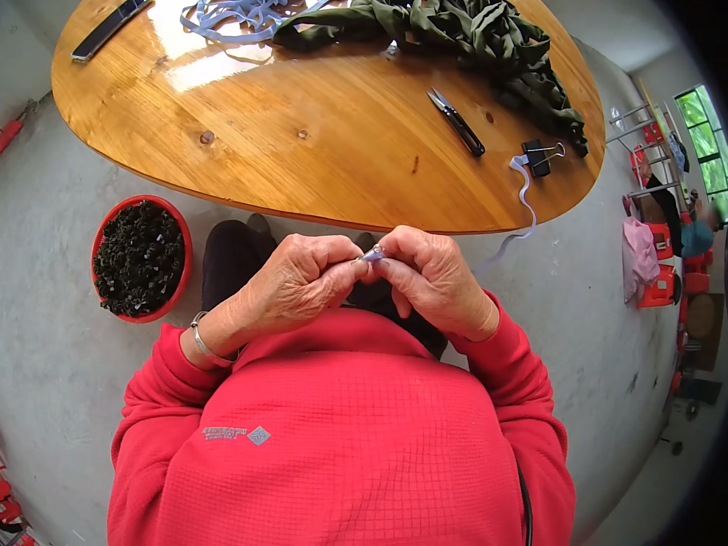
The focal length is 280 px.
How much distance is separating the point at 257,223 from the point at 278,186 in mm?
680

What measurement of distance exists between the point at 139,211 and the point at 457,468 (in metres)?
1.024

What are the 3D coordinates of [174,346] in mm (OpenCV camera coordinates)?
(-174, 71, 211)

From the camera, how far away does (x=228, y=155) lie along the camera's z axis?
235 millimetres

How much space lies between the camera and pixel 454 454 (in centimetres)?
17.1

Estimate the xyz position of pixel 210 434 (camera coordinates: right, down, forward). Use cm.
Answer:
(-10.2, 11.4, 14.9)

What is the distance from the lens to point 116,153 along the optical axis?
0.201 metres

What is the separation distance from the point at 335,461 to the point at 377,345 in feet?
0.474

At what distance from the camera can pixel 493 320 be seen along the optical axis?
8.90 inches

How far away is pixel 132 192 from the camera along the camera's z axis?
81.0 cm

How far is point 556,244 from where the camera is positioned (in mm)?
1214

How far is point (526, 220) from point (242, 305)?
34.4 cm

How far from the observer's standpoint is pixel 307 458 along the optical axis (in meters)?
0.147

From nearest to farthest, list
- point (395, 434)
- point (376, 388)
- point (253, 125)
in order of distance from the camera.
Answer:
point (395, 434) < point (376, 388) < point (253, 125)

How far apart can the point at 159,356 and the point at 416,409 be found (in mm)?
240

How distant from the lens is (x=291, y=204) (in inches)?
9.84

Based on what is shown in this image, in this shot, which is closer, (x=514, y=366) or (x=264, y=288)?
(x=264, y=288)

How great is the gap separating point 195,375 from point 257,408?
8.6 cm

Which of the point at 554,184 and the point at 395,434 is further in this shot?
the point at 554,184

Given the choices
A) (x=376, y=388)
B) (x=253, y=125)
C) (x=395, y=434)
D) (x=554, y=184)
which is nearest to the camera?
(x=395, y=434)

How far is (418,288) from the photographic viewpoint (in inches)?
8.78

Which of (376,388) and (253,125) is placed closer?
(376,388)

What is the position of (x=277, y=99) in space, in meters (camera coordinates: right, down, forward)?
(-0.085, -0.187, 0.249)
